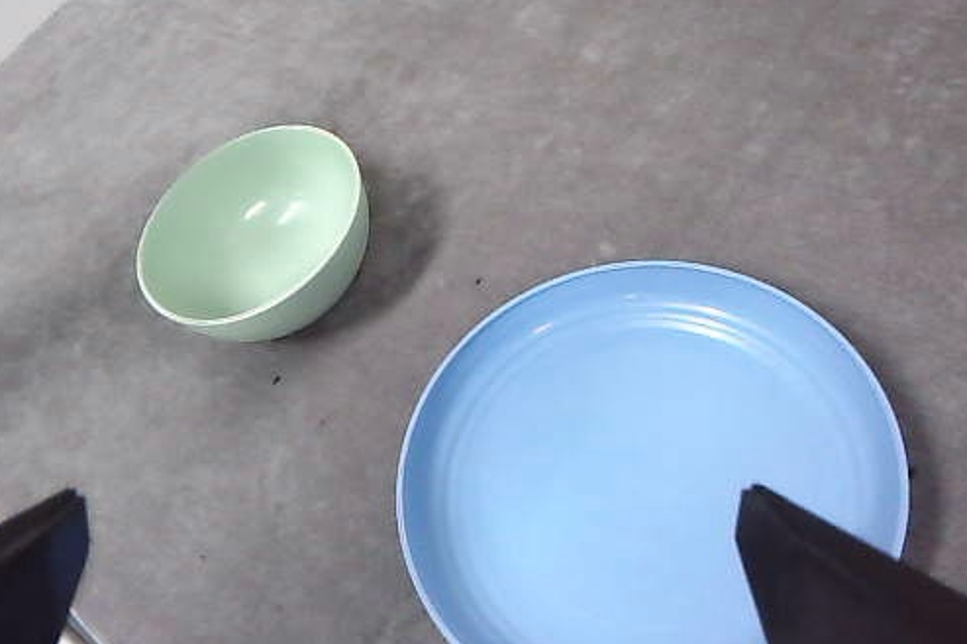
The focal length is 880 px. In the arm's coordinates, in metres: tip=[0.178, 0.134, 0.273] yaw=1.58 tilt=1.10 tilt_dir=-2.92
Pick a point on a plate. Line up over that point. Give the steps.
Plate: at (650, 491)
Spot straight below the gripper: below the image
Gap right in the image: about 0.008 m
Gap up in the image: about 0.119 m
Image right, in the arm's axes = (cos(yaw), sin(yaw)) = (cos(1.58), sin(1.58)) = (-0.009, 1.000)
Image up, in the arm's axes = (-sin(yaw), cos(yaw)) = (-1.000, -0.009)
Move = gap right * image right + gap up * image up = 0.008 * (-0.009, 1.000) + 0.119 * (-1.000, -0.009) = (-0.119, 0.007) m
Target = tip + move = (0.178, 0.134) + (-0.119, 0.007) = (0.059, 0.141) m
Distance to move = sqrt((-0.119)^2 + 0.007^2) = 0.119 m
Already lined up (within 0.02 m)? 0.119 >= 0.02, so no
